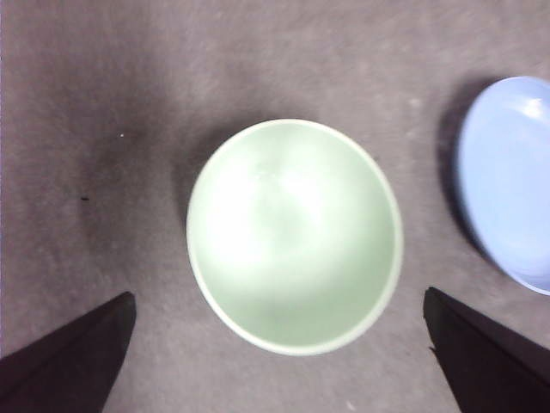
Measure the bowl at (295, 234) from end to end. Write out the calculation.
Real size ~ 13.7 cm
Endpoints: (242, 131), (347, 342)
Size in pixels = sqrt((347 - 242)**2 + (342 - 131)**2) = 236 px
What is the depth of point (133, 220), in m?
0.252
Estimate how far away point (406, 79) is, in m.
0.347
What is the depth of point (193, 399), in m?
0.247
